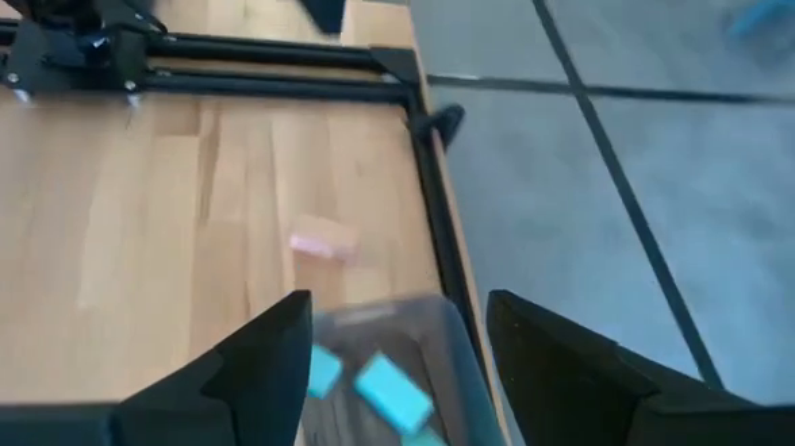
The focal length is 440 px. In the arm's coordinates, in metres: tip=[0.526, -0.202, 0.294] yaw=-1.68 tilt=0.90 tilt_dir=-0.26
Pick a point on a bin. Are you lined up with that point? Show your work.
Bin: at (352, 442)
Where the gripper would land, going straight down: (304, 444)
Error right in the image ≈ 0.041 m
Error up in the image ≈ 0.001 m
Image right, in the arm's axes = (cos(yaw), sin(yaw)) = (cos(-1.68), sin(-1.68)) = (-0.109, -0.994)
Image up, in the arm's axes = (-sin(yaw), cos(yaw)) = (0.994, -0.109)
Move = error right × image right + error up × image up = 0.041 × (-0.109, -0.994) + 0.001 × (0.994, -0.109) = (-0.003, -0.041) m
Goal = tip + move = (0.526, -0.202) + (-0.003, -0.041) = (0.523, -0.243) m
Length of the move = √((-0.003)² + (-0.041)²) = 0.041 m
Lined up (within 0.02 m)? 0.041 ≥ 0.02, so no
